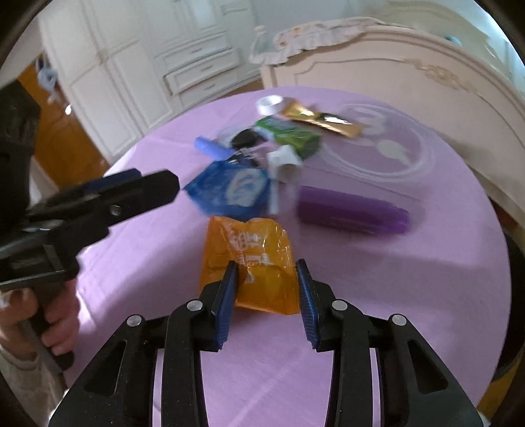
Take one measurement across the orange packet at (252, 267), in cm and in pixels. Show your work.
Actual span ≈ 5.6 cm
Opposite edges: (248, 308), (257, 218)
Apparent span = √((257 - 248)² + (308 - 218)²) = 90 px
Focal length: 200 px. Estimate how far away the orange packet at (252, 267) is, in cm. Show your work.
Depth = focal length × actual span / apparent span = 200 × 5.6 / 90 = 12.4 cm
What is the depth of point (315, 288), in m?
0.090
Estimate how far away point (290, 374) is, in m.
0.090
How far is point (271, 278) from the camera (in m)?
0.110
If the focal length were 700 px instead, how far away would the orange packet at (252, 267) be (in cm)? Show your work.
Depth = focal length × actual span / apparent span = 700 × 5.6 / 90 = 43.6 cm
